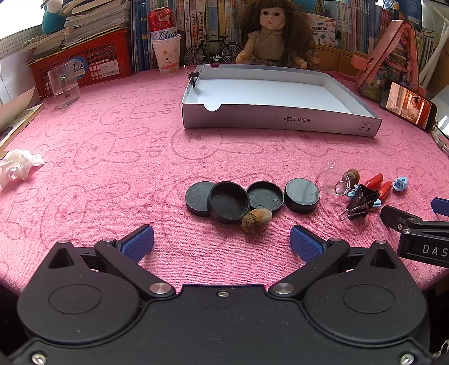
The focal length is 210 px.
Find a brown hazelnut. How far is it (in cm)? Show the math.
Pixel: (257, 220)
Opposite edges: (243, 229), (269, 210)
Span in pixels = sqrt((269 - 243)^2 + (229 - 210)^2) = 32 px
Actual span ≈ 2.4 cm
Distance from the camera = focal length * actual span / span in pixels = 210 * 2.4 / 32 = 15.8 cm
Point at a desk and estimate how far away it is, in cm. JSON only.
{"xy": [118, 157], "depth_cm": 22.5}
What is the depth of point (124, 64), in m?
0.476
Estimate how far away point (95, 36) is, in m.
0.391
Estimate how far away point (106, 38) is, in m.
0.412
